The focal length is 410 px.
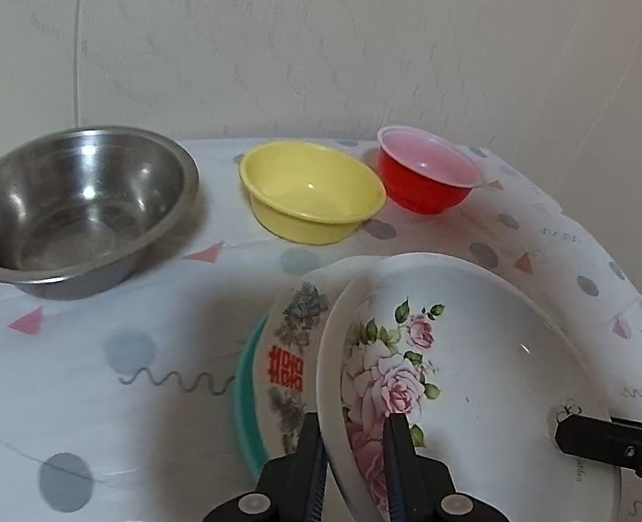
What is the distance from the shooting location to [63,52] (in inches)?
10.89

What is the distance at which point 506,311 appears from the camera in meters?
0.182

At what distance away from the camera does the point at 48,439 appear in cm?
15.9

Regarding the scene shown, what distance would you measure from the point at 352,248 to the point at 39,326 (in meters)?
0.236

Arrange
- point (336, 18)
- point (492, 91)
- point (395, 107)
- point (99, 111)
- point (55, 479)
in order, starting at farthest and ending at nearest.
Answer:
point (492, 91), point (395, 107), point (336, 18), point (99, 111), point (55, 479)

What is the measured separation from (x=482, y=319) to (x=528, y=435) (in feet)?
0.196

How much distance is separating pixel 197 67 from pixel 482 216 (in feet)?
1.114

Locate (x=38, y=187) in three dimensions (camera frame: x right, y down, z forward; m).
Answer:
(-0.217, -0.064, 0.256)

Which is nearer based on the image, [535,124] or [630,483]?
[630,483]

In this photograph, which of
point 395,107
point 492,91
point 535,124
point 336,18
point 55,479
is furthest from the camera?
point 535,124

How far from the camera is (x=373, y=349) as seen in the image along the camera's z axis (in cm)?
14.8

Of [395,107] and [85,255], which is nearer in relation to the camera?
[85,255]

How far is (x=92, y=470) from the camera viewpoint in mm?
156

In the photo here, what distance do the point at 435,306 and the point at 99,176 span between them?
26.9cm

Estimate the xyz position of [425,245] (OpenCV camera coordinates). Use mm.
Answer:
(91, -15, 352)

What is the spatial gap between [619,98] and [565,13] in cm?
40.5

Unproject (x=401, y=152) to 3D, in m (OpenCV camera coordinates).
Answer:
(0.084, -0.118, 0.422)

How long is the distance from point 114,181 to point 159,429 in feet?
0.657

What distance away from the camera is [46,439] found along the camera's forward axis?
15.8cm

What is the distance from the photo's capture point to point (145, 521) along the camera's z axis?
0.145m

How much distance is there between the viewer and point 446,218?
39.8 centimetres

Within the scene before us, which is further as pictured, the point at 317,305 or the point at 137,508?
the point at 317,305

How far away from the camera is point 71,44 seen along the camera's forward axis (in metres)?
0.276
